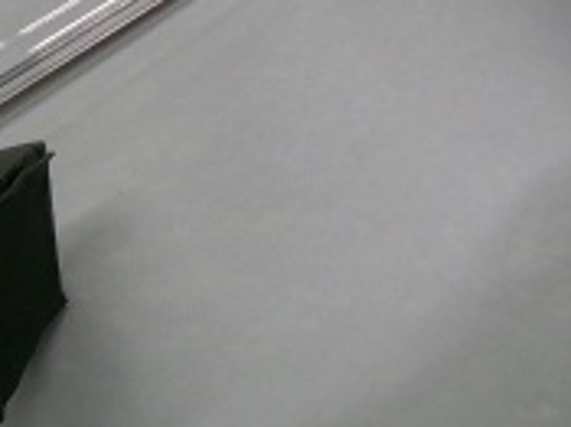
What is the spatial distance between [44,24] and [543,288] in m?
0.097

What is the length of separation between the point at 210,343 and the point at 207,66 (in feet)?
0.160

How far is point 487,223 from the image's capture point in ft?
0.371

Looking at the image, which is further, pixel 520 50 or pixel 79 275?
pixel 520 50

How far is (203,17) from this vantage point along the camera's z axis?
12.8cm

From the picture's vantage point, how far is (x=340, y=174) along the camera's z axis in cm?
11.6

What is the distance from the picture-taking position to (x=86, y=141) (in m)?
0.119

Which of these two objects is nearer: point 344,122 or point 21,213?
point 21,213

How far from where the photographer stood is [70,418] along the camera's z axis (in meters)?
0.095

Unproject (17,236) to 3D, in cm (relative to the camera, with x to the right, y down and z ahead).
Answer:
(-3.1, 0.2, 8.2)

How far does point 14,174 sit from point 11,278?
0.012 meters

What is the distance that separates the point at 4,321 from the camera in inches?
3.14

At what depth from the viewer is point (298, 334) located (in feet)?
0.350

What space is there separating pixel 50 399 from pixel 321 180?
5.2cm

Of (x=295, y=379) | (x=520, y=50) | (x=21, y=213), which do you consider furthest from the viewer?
(x=520, y=50)

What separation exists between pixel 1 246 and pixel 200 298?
0.037m

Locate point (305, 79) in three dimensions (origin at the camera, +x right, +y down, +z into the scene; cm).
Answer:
(0.3, -2.4, 12.3)

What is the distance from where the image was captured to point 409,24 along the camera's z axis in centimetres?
12.7

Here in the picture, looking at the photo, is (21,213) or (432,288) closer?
(21,213)

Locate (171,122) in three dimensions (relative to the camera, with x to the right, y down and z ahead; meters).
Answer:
(-0.020, -0.016, 0.120)

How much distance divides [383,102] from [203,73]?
0.032 m

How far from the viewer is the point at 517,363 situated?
10.5cm

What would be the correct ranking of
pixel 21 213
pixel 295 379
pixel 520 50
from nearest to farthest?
pixel 21 213
pixel 295 379
pixel 520 50
